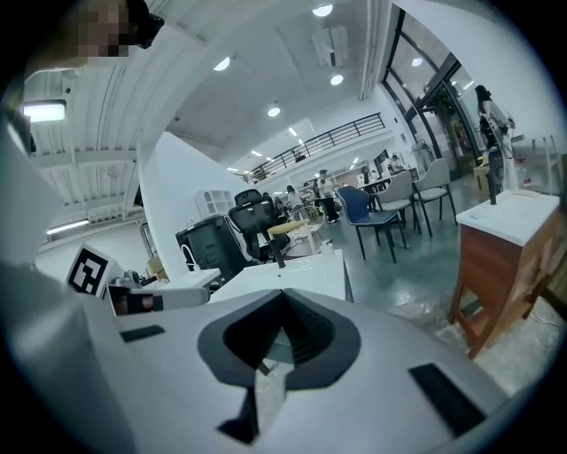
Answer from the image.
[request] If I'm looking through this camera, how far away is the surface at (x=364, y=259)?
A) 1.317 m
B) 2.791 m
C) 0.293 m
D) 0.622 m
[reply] A) 1.317 m
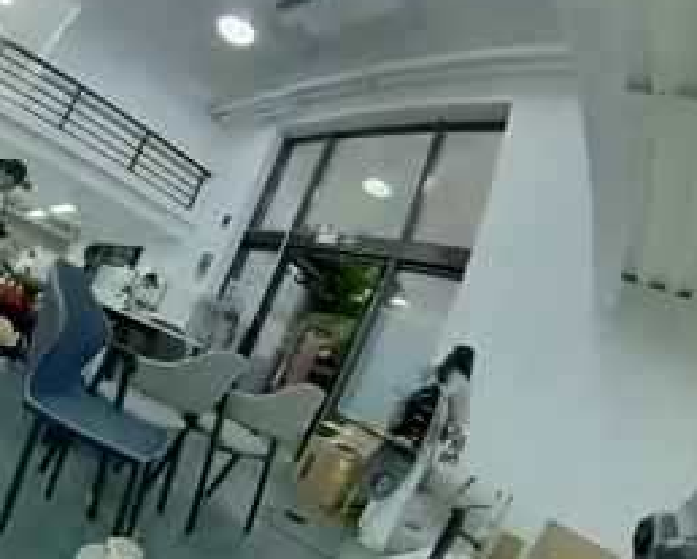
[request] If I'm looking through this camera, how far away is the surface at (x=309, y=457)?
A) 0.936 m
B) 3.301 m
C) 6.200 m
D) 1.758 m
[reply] B) 3.301 m
